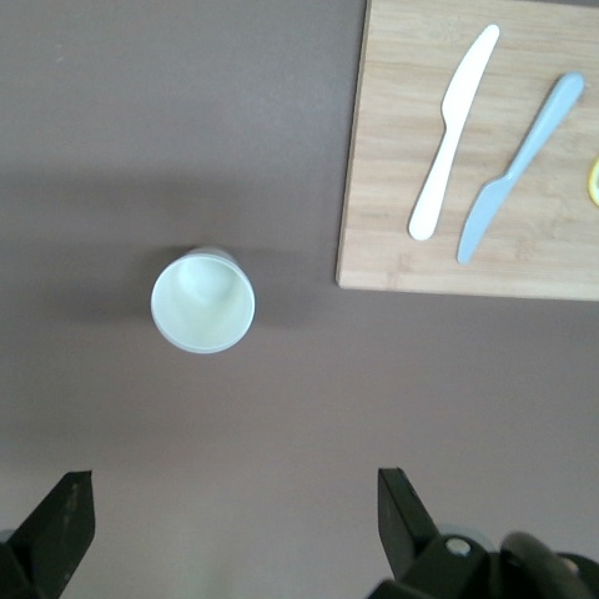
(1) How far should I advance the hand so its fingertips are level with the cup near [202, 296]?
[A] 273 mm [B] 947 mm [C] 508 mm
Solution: A
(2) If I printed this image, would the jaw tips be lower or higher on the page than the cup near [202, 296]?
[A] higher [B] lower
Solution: B
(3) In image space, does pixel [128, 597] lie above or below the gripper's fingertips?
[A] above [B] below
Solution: B
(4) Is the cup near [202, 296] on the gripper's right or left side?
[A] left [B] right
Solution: A
